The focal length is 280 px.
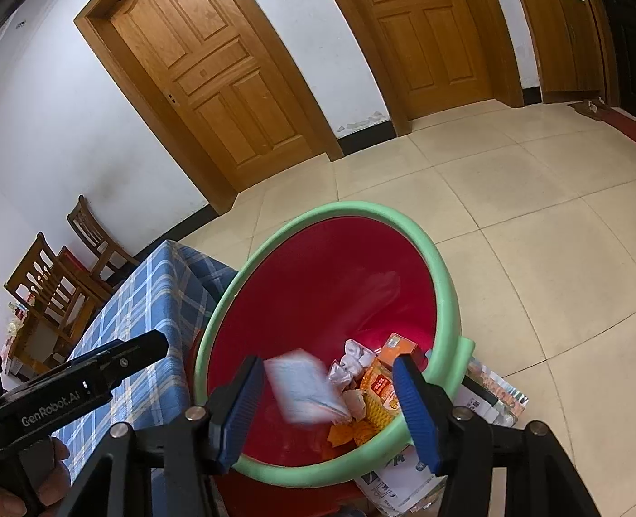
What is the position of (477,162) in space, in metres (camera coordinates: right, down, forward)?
(0.727, -0.463, 1.084)

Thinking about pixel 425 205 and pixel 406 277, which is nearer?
pixel 406 277

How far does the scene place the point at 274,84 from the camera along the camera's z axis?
4.979ft

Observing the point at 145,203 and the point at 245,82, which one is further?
the point at 145,203

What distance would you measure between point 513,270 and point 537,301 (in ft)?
0.423

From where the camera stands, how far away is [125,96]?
1.255 meters

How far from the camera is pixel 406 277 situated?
0.947 ft

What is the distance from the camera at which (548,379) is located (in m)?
0.435

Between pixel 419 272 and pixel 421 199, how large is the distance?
93.0cm

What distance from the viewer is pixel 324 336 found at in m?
0.396

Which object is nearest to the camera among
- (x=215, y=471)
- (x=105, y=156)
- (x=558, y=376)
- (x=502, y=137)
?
(x=215, y=471)

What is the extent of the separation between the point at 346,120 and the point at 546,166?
1.127 m

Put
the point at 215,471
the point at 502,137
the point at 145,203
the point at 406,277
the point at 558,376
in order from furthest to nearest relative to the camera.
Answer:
the point at 145,203 > the point at 502,137 > the point at 558,376 > the point at 406,277 > the point at 215,471

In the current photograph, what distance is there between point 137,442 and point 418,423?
0.293ft

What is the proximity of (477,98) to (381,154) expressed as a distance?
956 mm

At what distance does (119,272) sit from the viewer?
2262 millimetres

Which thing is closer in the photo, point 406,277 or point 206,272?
point 406,277

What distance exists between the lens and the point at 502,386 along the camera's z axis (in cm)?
29.3

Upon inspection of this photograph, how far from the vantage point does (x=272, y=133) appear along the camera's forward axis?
177.1cm

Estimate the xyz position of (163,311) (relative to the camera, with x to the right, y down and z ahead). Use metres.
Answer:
(-0.178, 0.056, 0.281)

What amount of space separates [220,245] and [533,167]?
172.4 cm

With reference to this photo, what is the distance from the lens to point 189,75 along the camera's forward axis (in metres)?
1.417

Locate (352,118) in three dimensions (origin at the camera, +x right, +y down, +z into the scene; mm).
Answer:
(199, -848, 1513)
